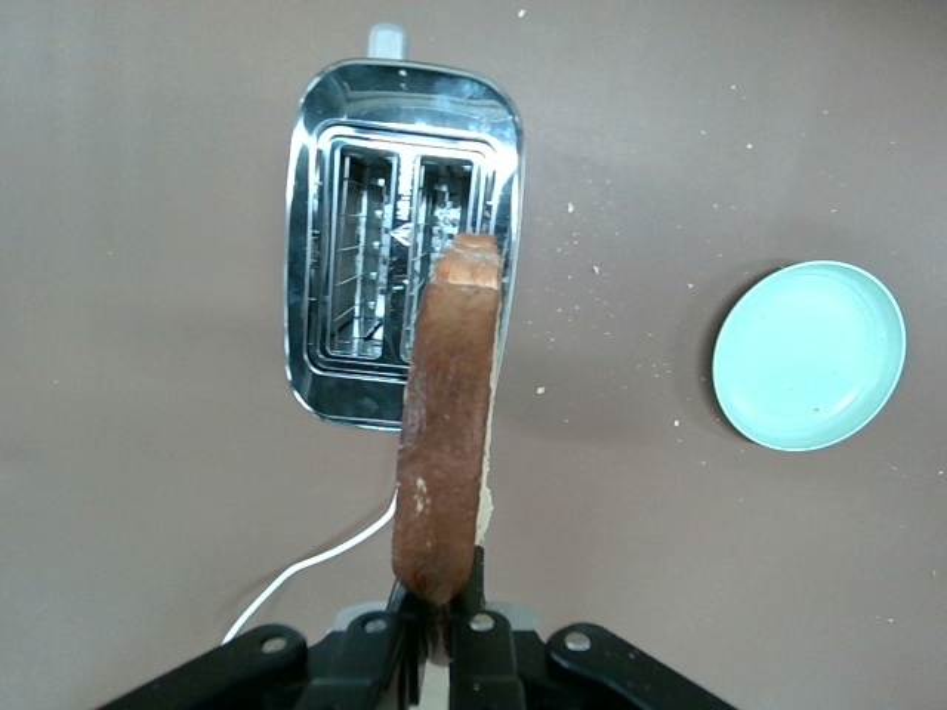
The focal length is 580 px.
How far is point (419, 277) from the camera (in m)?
0.390
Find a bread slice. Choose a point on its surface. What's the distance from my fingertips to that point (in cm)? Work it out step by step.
Where the fingertips would meet: at (442, 578), depth ≈ 16.4 cm
Bread slice: at (449, 392), depth ≈ 11.8 cm
Ahead = object depth - fingertip depth = 11.8 - 16.4 = -4.6 cm
Right of the fingertips ≈ 0.4 cm
Down from the fingertips ≈ -5.6 cm
Straight-line distance = √(ahead² + right² + down²) = √((-4.6)² + 0.4² + (-5.6)²) = 7.3 cm
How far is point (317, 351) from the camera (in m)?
0.396
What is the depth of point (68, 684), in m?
0.660
